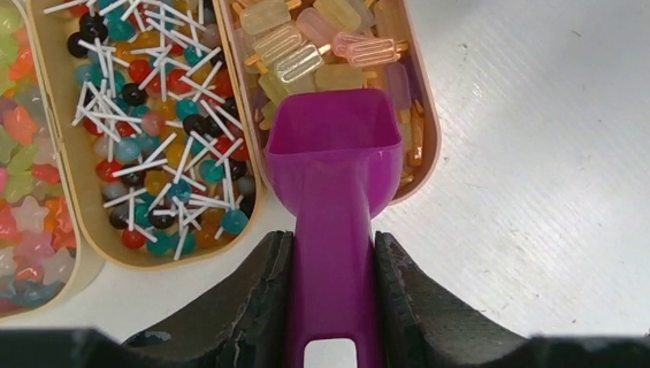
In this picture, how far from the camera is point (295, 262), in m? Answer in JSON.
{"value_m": 0.122}
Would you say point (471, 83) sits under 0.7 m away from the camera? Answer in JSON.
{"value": true}
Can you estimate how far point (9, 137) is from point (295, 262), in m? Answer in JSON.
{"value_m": 0.245}
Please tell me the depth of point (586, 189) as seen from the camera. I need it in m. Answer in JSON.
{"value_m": 0.314}
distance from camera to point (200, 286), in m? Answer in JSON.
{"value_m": 0.317}
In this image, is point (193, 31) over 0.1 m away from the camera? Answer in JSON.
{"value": true}
